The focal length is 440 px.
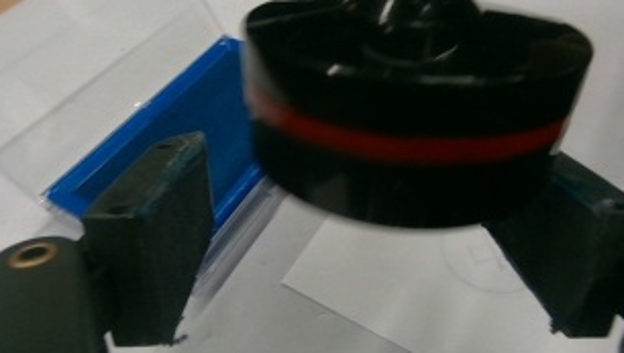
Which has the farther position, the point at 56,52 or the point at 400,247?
the point at 56,52

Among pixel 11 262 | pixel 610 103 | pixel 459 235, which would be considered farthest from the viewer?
pixel 610 103

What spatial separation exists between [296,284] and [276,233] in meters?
0.026

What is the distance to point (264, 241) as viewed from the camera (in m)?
0.186

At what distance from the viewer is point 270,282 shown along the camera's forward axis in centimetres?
17.3

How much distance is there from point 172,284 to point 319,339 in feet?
0.287

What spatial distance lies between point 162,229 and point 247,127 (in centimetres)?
13.8

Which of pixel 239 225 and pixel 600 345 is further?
pixel 239 225

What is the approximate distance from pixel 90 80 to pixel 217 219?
166 mm

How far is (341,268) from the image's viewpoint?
17.2 centimetres

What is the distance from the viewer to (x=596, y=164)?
0.623 feet

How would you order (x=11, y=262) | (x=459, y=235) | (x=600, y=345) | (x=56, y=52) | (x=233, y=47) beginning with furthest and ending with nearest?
1. (x=56, y=52)
2. (x=233, y=47)
3. (x=459, y=235)
4. (x=600, y=345)
5. (x=11, y=262)

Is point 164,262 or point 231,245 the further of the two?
point 231,245

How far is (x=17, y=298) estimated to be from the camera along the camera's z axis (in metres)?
0.061

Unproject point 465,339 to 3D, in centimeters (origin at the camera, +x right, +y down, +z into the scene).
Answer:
(5.3, 5.6, 14.8)

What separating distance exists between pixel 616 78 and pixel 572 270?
0.654 ft

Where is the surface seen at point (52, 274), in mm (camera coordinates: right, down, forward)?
(-39, 15, 65)

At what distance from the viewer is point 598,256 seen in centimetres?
7.0

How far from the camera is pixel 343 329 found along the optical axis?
0.157 m

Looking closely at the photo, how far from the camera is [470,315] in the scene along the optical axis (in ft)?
0.504

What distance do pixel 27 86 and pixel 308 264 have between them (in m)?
0.233

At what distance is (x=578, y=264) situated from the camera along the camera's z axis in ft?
0.241

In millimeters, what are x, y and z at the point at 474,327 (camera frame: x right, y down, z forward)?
(57, 53, 151)
